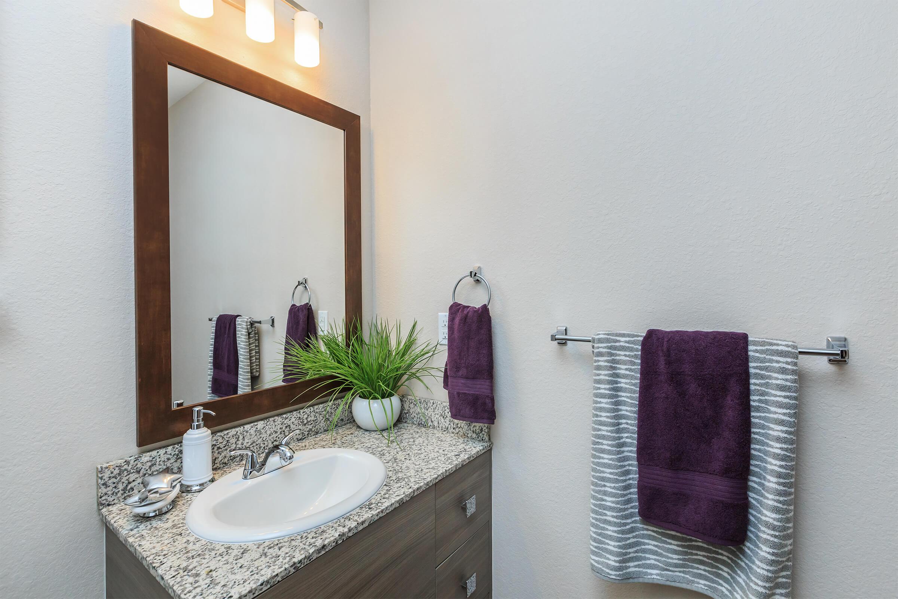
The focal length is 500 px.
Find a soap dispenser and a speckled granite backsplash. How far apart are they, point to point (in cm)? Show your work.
Soap dispenser: pixel (198, 454), depth ≈ 104.4 cm
Speckled granite backsplash: pixel (261, 439), depth ≈ 123.4 cm
Difference in the image plane ≈ 6.5 cm
Depth difference = 123.4 - 104.4 = 19.0 cm
Total distance = √(difference in the image plane² + depth difference²) = √(6.5² + 19.0²) = 20.1 cm
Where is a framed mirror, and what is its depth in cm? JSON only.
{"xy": [232, 233], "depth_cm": 120.7}
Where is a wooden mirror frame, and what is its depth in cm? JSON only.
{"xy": [156, 225], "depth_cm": 104.2}
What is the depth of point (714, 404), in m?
0.965
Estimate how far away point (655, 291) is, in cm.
109.9
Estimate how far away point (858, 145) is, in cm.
91.6
